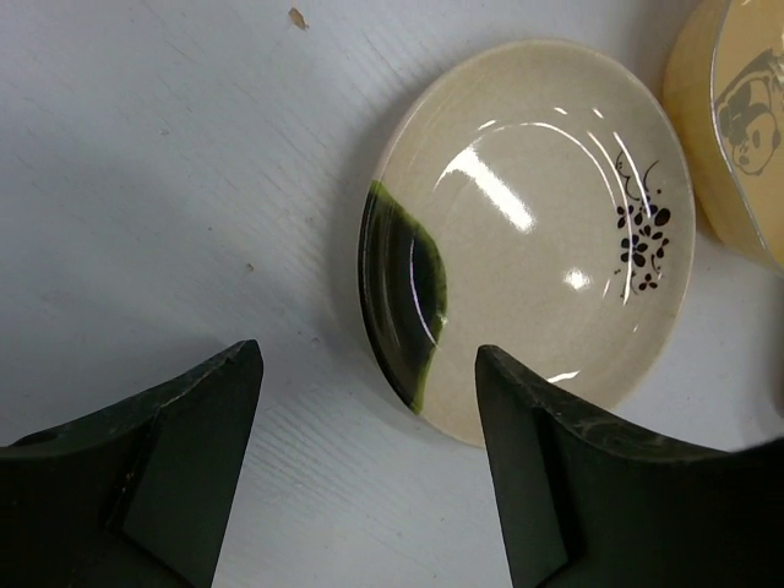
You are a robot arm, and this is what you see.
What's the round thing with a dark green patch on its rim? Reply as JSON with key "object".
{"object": "plate"}

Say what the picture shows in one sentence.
A glazed beige plate with a green edge patch and a dark flower design sits on a pale surface, with black gripper fingers in front and part of a yellow item with a panda picture at the right.

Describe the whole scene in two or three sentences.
The camera looks down at a worn, pale surface with a shiny beige plate on it, decorated with small dark flowers and a green patch. A yellow object with a grey panda picture is partly visible at the upper right. Two black gripper fingers reach in from the bottom of the frame.

tcp to the spot at pixel (735, 123) along the approach axis, how far
Roughly is fine.
13 cm

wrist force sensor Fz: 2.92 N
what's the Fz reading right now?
2.92 N

How far sideways must you move the gripper to be aligned with the spot at pixel (735, 123)? Roughly is fine.
17 cm to the right

